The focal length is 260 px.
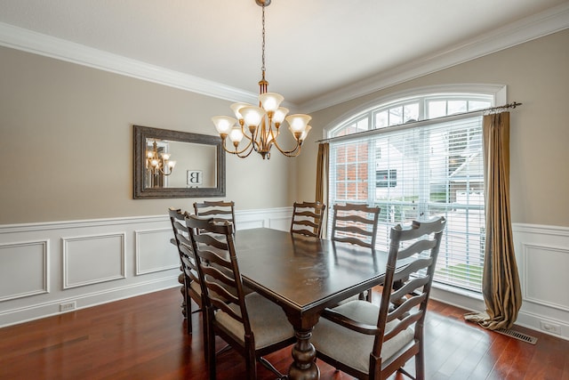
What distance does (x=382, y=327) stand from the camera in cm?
115

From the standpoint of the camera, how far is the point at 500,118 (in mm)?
2373

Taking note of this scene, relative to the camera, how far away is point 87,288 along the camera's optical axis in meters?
2.76

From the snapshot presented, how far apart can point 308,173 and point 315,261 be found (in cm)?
280

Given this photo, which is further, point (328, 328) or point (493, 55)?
point (493, 55)

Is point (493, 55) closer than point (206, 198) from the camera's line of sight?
Yes

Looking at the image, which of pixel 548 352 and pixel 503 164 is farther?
pixel 503 164

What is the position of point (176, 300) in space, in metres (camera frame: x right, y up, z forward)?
(-1.22, -1.25, 2.92)

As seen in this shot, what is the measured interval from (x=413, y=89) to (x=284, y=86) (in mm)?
1722

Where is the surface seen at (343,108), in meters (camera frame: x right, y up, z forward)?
(0.90, 1.24, 3.91)

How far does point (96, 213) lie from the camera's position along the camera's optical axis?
2.82 metres

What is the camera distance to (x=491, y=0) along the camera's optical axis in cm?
203

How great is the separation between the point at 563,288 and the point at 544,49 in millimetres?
2051

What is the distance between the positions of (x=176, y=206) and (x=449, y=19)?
3.52 m

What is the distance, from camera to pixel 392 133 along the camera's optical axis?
3303mm

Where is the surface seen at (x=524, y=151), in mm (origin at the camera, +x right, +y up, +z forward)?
(2170, 345, 2328)

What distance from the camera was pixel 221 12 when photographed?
2.15 m

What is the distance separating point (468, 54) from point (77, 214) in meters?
4.39

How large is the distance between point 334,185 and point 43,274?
364cm

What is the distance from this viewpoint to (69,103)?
2.67 meters

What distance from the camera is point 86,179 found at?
276 centimetres

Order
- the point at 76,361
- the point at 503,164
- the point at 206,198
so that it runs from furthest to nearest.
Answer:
the point at 206,198
the point at 503,164
the point at 76,361

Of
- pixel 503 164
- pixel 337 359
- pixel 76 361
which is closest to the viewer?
pixel 337 359
